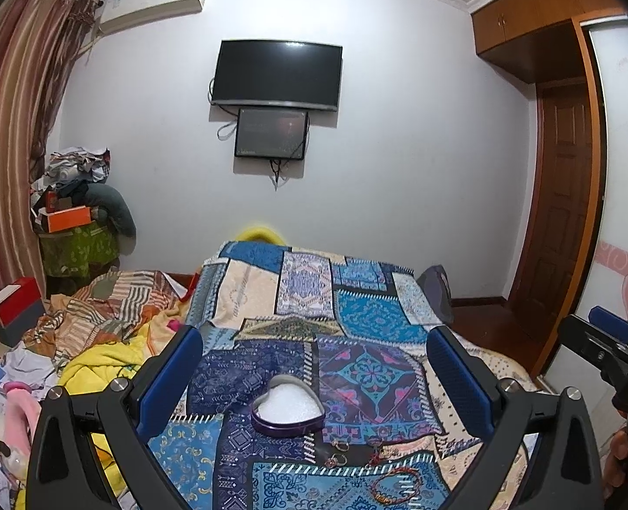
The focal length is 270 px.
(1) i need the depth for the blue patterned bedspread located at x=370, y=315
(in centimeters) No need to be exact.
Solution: 76
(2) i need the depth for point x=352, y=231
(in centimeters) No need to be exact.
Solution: 166
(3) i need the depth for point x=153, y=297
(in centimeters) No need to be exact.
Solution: 92
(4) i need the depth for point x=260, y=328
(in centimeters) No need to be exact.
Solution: 59
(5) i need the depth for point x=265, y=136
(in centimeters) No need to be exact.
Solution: 136
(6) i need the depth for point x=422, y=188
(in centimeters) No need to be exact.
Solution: 162
